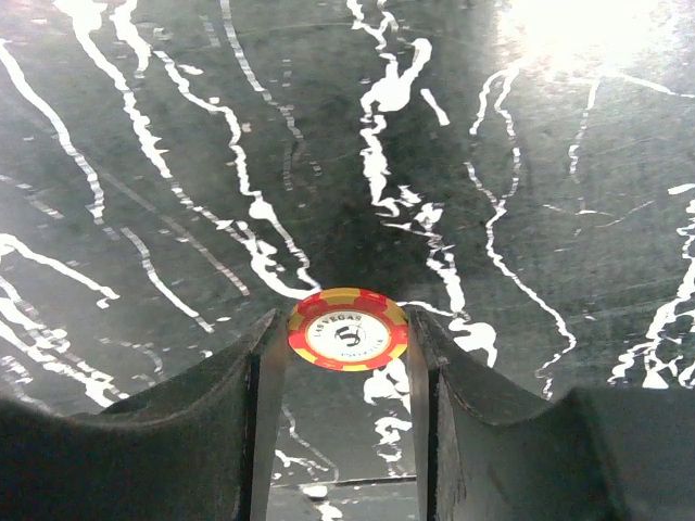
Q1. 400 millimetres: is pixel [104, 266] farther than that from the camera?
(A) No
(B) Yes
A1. A

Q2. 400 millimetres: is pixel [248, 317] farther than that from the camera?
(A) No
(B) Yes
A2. A

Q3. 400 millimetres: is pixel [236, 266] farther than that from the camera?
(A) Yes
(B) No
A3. B

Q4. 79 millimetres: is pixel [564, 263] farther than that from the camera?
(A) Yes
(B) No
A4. A

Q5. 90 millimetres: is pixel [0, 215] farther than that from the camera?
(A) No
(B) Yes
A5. B

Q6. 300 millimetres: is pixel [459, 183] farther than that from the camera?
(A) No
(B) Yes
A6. A

